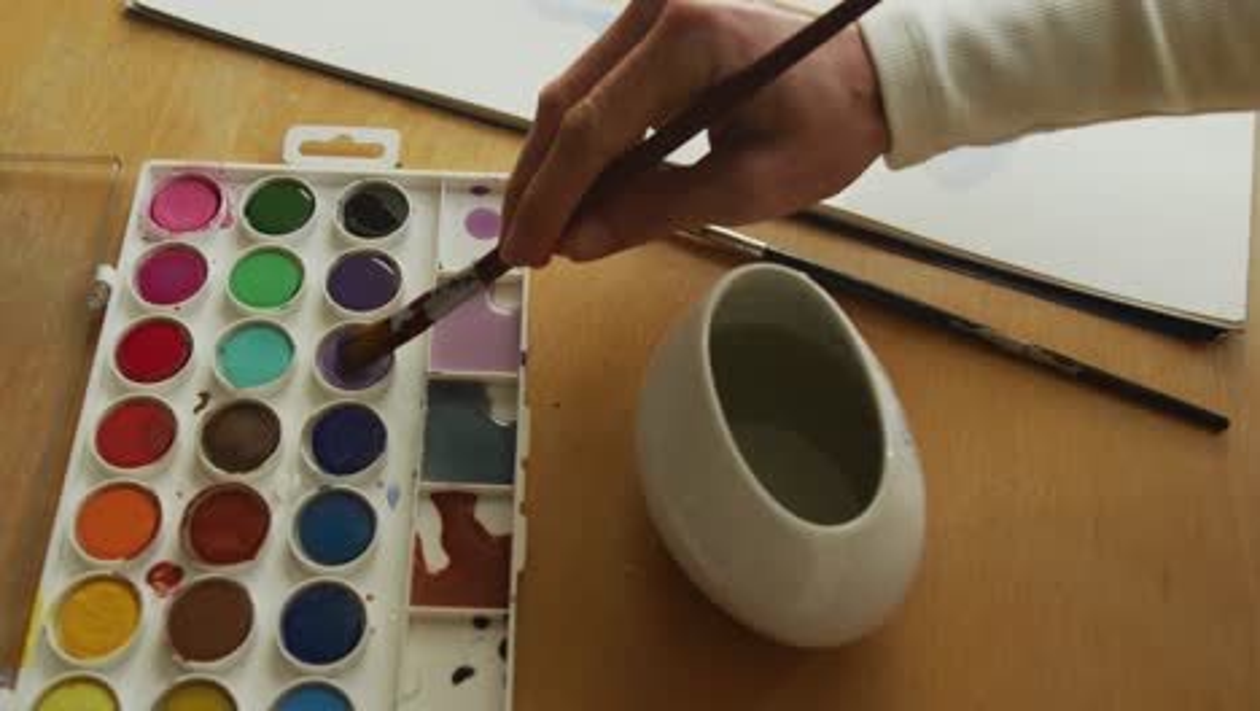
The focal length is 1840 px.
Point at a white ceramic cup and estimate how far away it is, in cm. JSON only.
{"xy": [782, 461], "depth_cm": 53.7}
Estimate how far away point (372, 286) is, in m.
0.573
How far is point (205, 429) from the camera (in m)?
0.547
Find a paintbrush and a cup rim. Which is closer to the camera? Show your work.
Paintbrush: at (962, 329), depth ≈ 57.7 cm
Cup rim: at (722, 416), depth ≈ 48.9 cm
Compare the depths: 48.9 < 57.7
Closer: cup rim
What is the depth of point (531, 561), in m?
0.535
